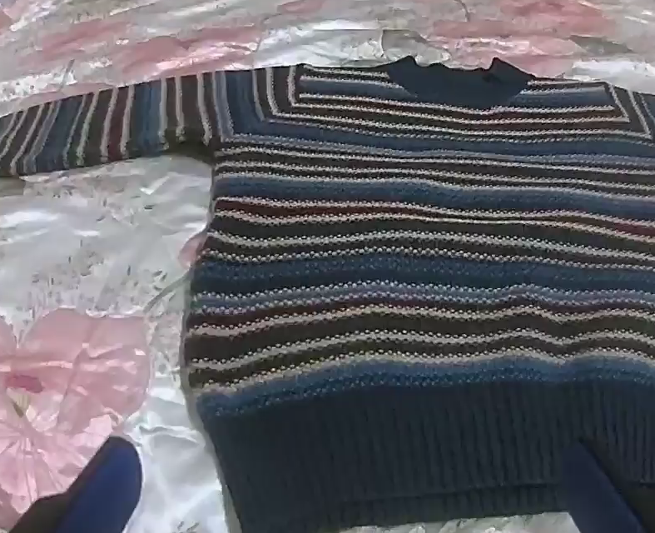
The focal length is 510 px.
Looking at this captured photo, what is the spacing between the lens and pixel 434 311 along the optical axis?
376 millimetres

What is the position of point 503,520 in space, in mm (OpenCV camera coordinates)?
(112, 161, 282)

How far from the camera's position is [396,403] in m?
0.33

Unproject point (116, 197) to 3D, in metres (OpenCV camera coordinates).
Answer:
(-0.206, -0.069, 0.469)

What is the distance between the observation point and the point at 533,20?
0.73 m

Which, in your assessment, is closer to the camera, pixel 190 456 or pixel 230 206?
pixel 190 456

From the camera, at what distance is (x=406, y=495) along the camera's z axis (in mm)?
290

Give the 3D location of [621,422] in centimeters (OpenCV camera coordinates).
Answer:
(21.0, 10.9, 31.0)

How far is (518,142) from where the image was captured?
0.53 meters

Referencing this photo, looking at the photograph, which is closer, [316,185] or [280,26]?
[316,185]

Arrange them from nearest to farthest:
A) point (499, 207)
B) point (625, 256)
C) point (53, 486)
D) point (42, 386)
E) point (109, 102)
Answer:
point (53, 486)
point (42, 386)
point (625, 256)
point (499, 207)
point (109, 102)

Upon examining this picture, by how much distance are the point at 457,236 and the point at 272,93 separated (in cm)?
29.6

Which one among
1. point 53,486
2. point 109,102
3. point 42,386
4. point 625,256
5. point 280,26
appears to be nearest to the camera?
point 53,486

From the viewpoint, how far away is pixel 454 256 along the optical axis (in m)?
0.41

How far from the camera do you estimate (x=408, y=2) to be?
30.12 inches

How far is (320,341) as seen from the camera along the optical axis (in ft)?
1.17

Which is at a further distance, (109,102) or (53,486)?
(109,102)

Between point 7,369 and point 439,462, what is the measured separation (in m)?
0.33

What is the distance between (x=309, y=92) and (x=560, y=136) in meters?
0.30

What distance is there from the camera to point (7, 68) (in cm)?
65.8

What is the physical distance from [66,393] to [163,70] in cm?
45.8

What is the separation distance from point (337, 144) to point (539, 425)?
13.49 inches

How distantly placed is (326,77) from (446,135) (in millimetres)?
177
